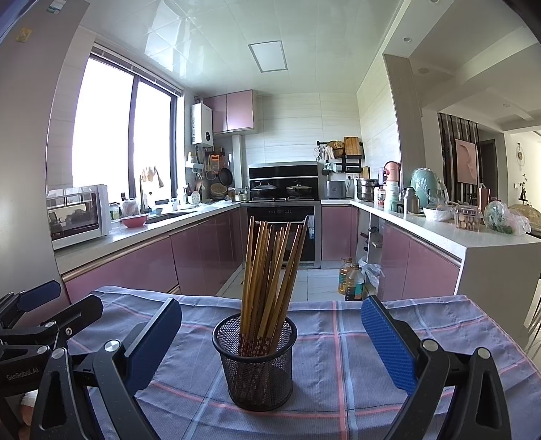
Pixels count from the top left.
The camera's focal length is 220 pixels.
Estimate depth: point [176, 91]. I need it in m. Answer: Around 2.106 m.
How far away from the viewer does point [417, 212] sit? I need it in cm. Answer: Roughly 115.3 cm from the viewpoint.
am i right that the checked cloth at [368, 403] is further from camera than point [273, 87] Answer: no
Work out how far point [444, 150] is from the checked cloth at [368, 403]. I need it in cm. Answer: Close to 371.5 cm.
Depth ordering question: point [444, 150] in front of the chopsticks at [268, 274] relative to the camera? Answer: no
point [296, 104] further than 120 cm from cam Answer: yes
